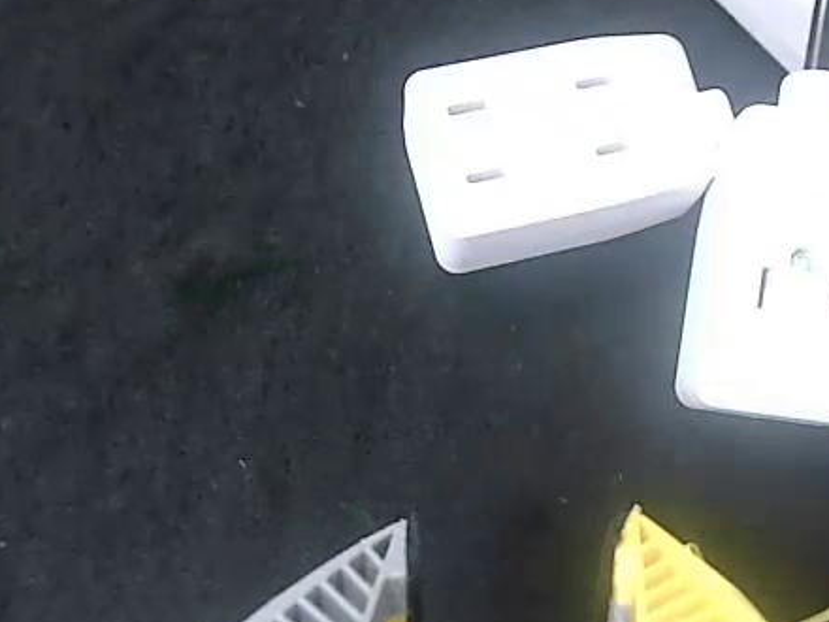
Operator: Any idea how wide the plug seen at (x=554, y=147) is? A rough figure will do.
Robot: 3 centimeters
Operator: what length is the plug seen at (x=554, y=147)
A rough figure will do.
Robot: 5 centimeters
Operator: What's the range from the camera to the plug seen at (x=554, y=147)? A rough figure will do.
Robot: 14 centimeters
